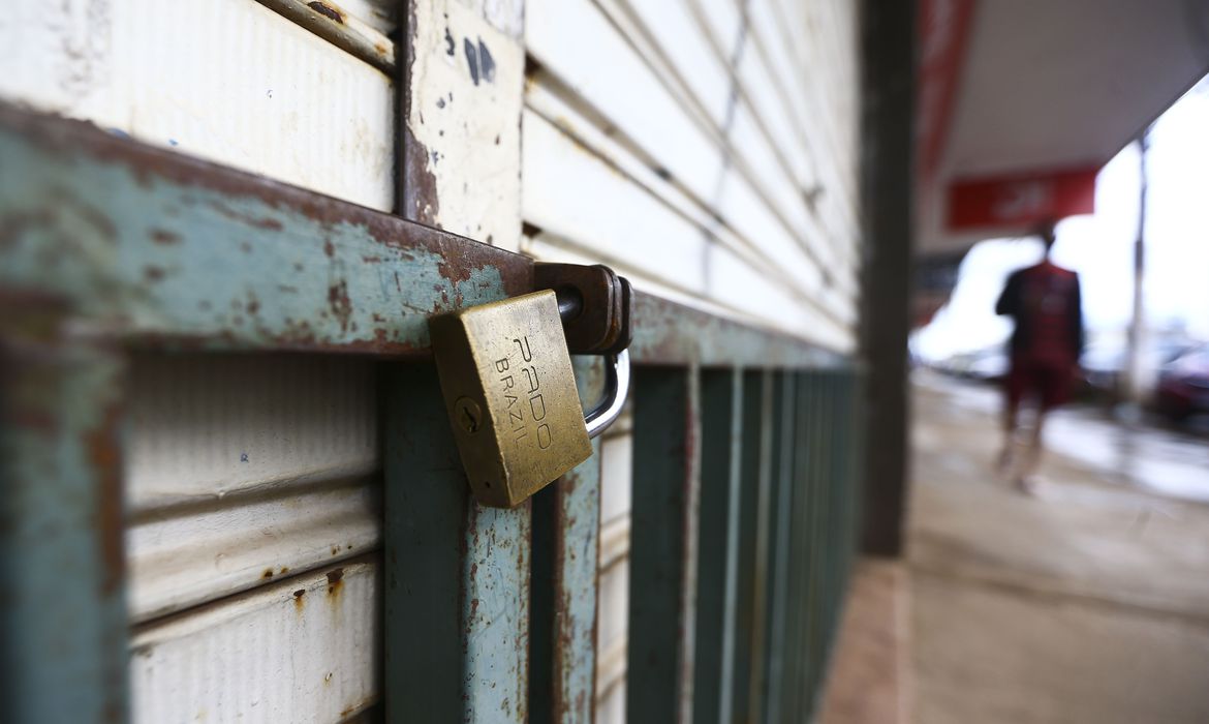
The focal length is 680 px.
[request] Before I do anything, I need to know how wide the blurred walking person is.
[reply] 0.43 meters
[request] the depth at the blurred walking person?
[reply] 4.35 meters
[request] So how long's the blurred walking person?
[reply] 1.70 meters
